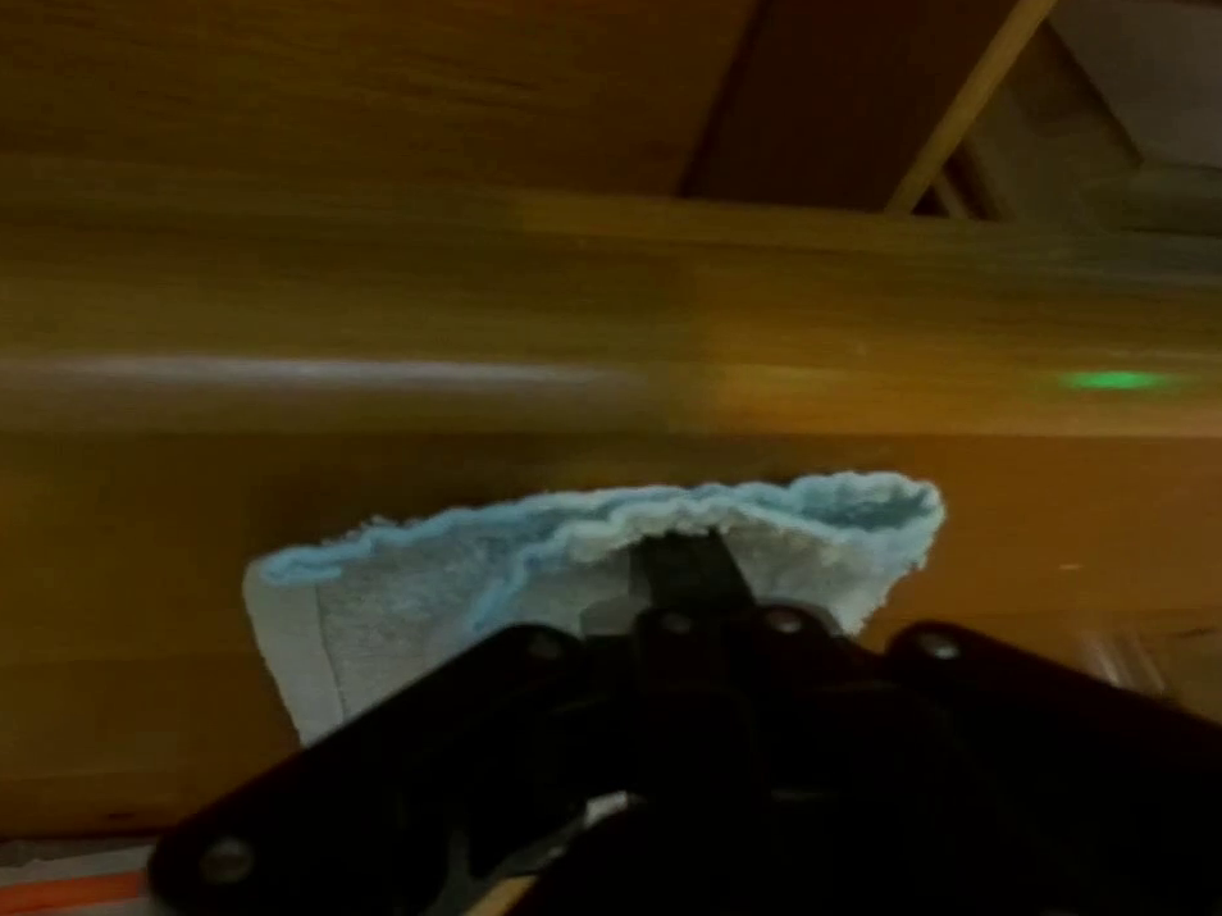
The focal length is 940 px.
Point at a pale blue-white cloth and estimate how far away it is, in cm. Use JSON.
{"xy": [370, 604], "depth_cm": 16.1}
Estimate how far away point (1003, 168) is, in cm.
29.5
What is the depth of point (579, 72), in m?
0.370
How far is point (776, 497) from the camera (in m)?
0.163
